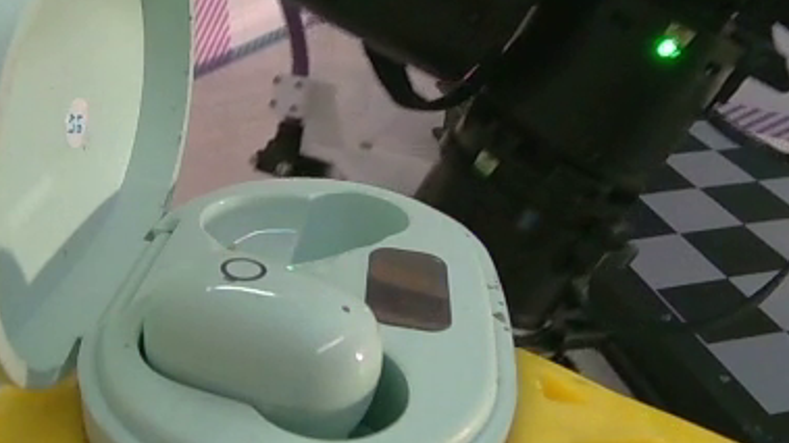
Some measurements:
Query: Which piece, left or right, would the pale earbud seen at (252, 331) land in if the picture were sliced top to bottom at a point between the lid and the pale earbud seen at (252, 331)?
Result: right
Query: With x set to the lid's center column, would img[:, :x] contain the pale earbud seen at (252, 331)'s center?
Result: no
